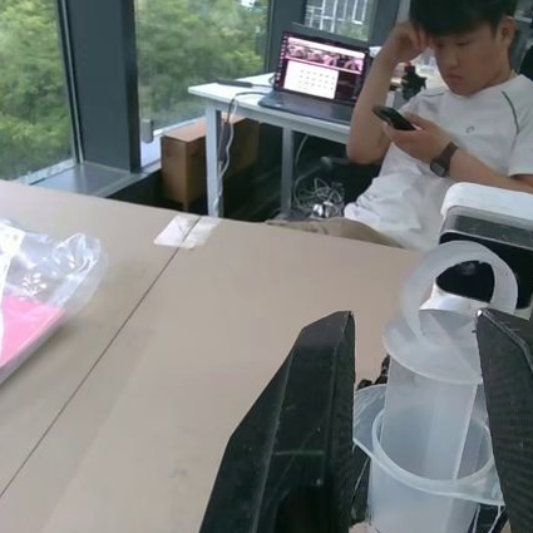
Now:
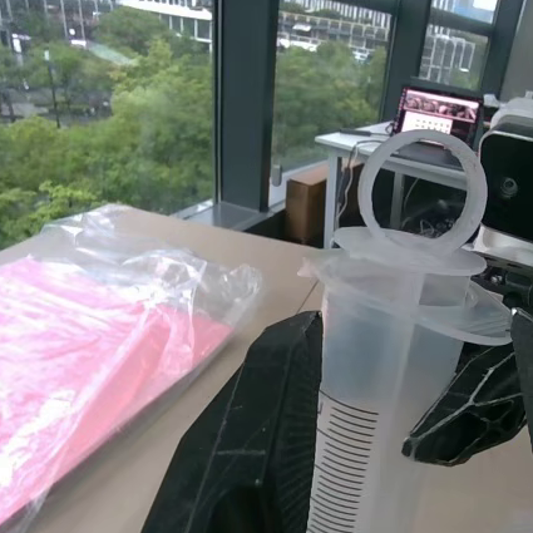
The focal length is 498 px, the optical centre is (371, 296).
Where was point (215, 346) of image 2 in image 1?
[36, 334]
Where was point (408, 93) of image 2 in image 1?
[289, 40]
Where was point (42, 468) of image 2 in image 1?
out of view
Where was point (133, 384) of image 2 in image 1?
out of view
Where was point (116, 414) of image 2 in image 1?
out of view
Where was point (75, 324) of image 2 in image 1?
out of view
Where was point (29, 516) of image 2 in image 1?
out of view
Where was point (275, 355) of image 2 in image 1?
on the gripper
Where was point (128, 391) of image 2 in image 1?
out of view
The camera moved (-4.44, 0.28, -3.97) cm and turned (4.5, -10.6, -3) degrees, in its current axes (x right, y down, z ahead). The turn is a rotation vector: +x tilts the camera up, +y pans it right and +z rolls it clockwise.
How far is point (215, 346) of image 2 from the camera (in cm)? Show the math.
In image 1: (36, 334)
Lens distortion: too large to triangulate
Depth by eye: about 46.5 cm
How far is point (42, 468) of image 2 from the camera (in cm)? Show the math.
In image 1: out of view, so can't triangulate
Depth by eye: about 30.8 cm
